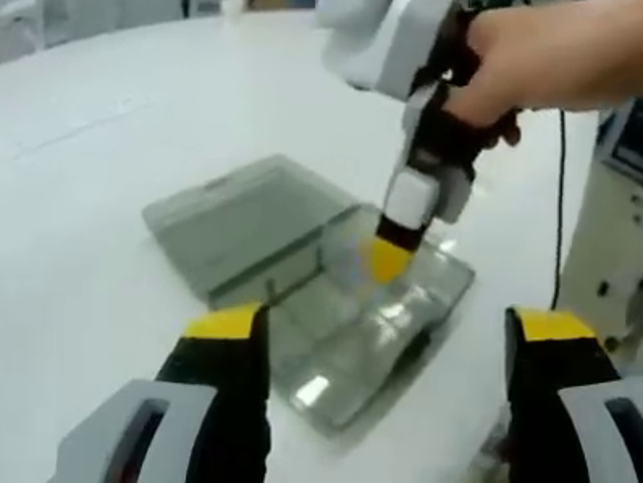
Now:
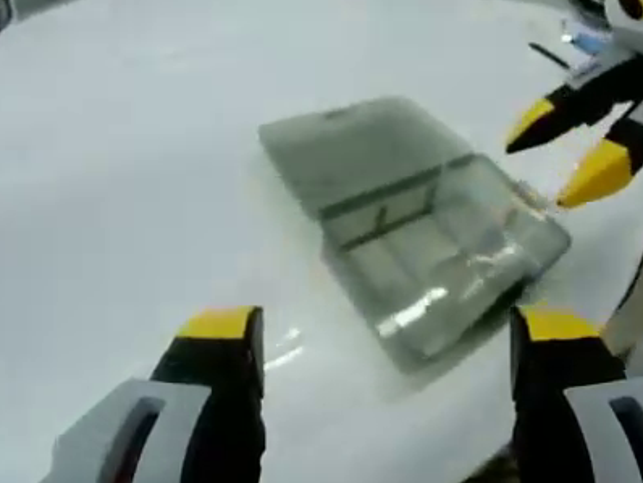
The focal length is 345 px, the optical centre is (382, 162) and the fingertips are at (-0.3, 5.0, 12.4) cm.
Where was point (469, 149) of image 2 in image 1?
[351, 200]
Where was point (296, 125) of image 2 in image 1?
[179, 201]
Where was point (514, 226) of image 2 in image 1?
[413, 271]
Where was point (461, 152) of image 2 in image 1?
[343, 205]
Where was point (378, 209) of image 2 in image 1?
[266, 281]
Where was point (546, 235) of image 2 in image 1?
[449, 273]
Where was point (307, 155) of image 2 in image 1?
[192, 233]
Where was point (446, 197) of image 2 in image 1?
[335, 255]
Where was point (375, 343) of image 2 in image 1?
[290, 412]
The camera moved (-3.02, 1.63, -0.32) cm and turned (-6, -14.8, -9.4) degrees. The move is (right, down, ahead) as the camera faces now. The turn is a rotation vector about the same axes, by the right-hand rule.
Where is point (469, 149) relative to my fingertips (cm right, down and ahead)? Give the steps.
Match in image 1: (351, 200)
Lens distortion: small
Corrected for the turn = (351, 200) rotated by (6, 14.8, 9.4) degrees = (437, 166)
Disparity in x = 437 - 469 = -32 px
Pixels from centre = 437 - 382 = 55 px
Depth = (focal length · move right - pixels from centre · move ahead) / disparity = (345 · (-3.02) - 55 · (-0.32)) / (-32) = (-1041.9 - (-17.6)) / (-32) = -1024.3 / (-32) = 32.0 cm
Right of the camera ≈ 8.2 cm
Down from the camera ≈ -1.3 cm
Offset = (right, down, depth) - fingertips = (8.2, -1.3, 32.0) - (-0.3, 5.0, 12.4) = (8.5, -6.3, 19.6) cm
Is that point where the fingertips would close? no
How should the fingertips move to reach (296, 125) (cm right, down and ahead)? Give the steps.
Match in image 1: (179, 201)
Lens distortion: too large to triangulate
Depth by eye ≈ 31.1 cm
Right of the camera ≈ -8.0 cm
Down from the camera ≈ -3.5 cm
Offset = (right, down, depth) - fingertips = (-8.0, -3.5, 31.1) - (-0.3, 5.0, 12.4) = (-7.7, -8.5, 18.7) cm
Is that point where the fingertips would close? no
